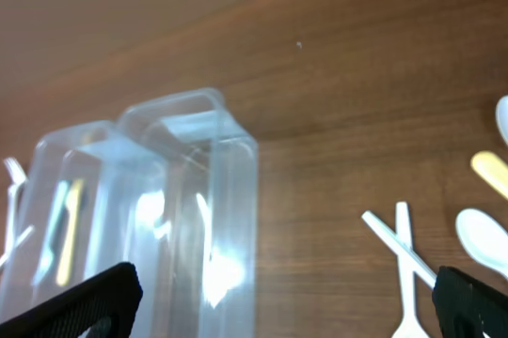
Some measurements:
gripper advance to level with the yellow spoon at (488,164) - 17.9 cm
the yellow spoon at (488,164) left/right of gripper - right
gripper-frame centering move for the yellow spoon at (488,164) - right by 18.1 cm, then down by 3.9 cm
